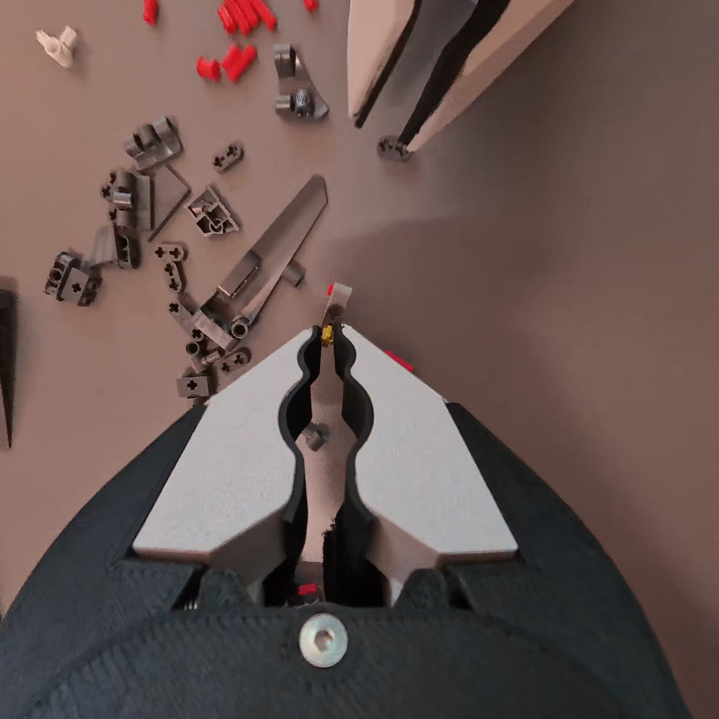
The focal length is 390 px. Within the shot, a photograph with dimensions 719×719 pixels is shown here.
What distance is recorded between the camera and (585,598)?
0.195 feet

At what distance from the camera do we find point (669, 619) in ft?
0.63

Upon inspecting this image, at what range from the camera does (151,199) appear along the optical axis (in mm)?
177

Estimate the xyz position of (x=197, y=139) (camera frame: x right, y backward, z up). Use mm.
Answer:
(-76, -177, 102)

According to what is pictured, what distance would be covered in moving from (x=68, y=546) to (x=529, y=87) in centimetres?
21.7

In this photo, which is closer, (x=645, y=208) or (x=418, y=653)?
(x=418, y=653)

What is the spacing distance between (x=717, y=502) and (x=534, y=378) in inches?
3.81

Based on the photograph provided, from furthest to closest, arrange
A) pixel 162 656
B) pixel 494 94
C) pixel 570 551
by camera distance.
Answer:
pixel 494 94
pixel 570 551
pixel 162 656

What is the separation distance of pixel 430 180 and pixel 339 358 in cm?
10.1

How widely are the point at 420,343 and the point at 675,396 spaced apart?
11.2 centimetres

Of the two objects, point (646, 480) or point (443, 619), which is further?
point (646, 480)

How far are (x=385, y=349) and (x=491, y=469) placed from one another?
10.9 centimetres

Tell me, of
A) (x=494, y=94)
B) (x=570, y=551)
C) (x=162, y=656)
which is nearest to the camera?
(x=162, y=656)

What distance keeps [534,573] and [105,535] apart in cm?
7.0

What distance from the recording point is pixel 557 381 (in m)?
0.18

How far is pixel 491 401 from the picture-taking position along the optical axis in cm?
18.5

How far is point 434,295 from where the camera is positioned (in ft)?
0.59

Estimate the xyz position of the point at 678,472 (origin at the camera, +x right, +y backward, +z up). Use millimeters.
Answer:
(140, -185, -51)

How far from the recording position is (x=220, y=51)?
0.17m

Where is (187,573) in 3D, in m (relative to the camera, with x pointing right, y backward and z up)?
(-0.027, -0.057, -0.033)

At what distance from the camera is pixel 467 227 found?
0.18 meters

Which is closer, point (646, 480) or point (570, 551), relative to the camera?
point (570, 551)

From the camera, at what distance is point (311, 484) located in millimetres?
192
